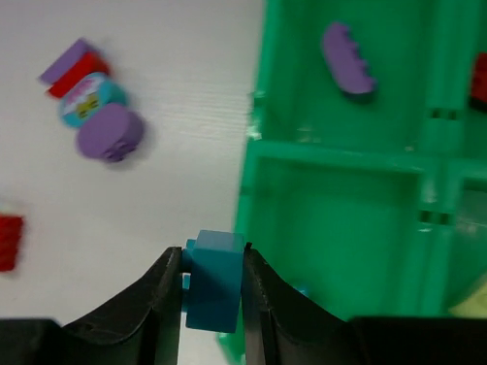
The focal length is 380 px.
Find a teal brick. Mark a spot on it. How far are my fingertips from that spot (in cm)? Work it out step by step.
Where the fingertips would meet: pixel (212, 256), depth ≈ 14.9 cm
Teal brick: pixel (215, 297), depth ≈ 13.8 cm
Ahead = object depth − fingertip depth = 13.8 − 14.9 = -1.1 cm
Right of the fingertips ≈ 0.1 cm
Down from the fingertips ≈ 1.3 cm
Distance = √(ahead² + right² + down²) = √((-1.1)² + 0.1² + 1.3²) = 1.7 cm
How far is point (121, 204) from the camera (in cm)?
38.6
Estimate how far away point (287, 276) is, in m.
0.324
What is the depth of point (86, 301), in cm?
39.3
